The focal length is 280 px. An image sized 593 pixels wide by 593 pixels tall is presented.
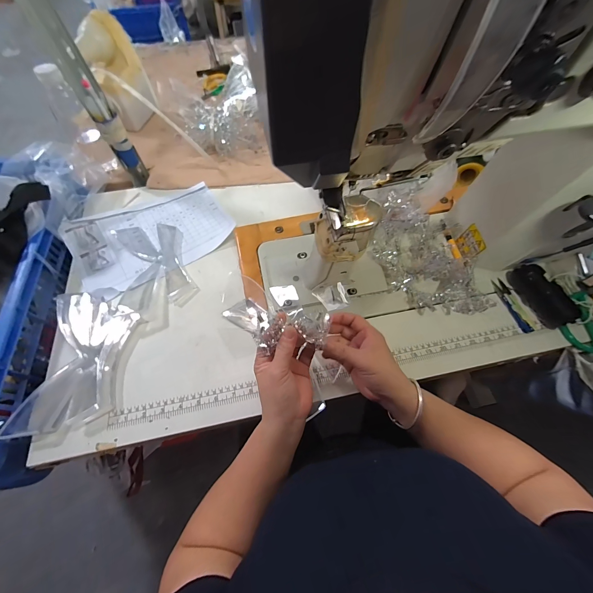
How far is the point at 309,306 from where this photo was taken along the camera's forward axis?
0.487 meters

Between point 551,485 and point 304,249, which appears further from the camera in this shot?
point 304,249

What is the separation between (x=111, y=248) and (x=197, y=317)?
0.787 feet

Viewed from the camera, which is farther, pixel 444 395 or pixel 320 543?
pixel 444 395

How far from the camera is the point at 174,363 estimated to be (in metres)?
0.437

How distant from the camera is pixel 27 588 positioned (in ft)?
2.684

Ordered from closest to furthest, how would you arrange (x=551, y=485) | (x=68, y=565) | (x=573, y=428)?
(x=551, y=485) < (x=68, y=565) < (x=573, y=428)

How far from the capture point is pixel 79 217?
1.804 feet

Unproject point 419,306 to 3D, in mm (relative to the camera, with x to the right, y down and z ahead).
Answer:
(202, 16, 466)

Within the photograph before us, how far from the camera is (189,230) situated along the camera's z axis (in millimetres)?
568

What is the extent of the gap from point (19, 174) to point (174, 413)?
57.0cm

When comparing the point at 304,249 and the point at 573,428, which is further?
the point at 573,428

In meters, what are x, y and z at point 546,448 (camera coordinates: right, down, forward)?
(0.976, 0.592, 1.102)

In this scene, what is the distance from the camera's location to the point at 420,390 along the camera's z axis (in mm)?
344

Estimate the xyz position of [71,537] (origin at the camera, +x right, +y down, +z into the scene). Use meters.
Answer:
(-0.694, 0.745, 0.873)

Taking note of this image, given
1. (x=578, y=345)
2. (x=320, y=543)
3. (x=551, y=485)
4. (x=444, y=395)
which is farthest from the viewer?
(x=444, y=395)

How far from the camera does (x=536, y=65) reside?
5.83 inches

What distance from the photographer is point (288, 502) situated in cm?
26.4

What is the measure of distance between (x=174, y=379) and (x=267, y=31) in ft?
1.382

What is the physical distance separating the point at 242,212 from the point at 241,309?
0.230m

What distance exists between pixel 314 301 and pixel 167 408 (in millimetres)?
274

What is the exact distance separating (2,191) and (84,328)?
0.326 m

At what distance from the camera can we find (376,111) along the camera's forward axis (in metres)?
0.178
